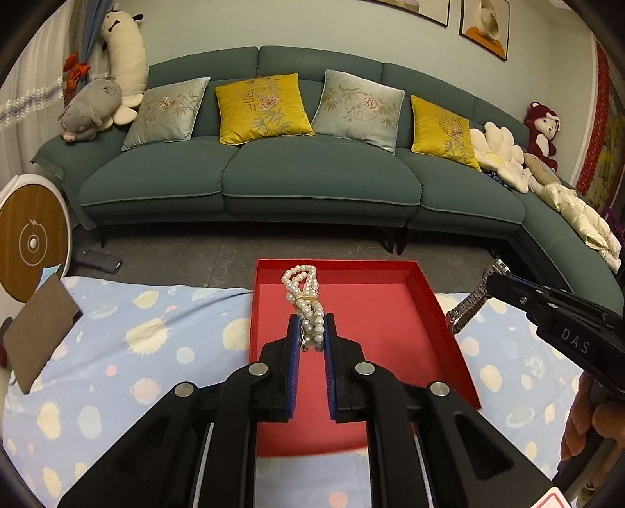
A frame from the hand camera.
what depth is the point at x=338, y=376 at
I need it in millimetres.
Approximately 78 millimetres.
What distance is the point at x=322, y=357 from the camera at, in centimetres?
Somewhere near 27.3 centimetres.
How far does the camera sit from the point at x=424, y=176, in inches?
Looks like 33.0 inches.
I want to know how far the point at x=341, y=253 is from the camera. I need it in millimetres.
It's roughly 1015 millimetres from the lens.
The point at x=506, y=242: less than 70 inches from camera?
Yes
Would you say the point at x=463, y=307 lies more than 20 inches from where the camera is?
No
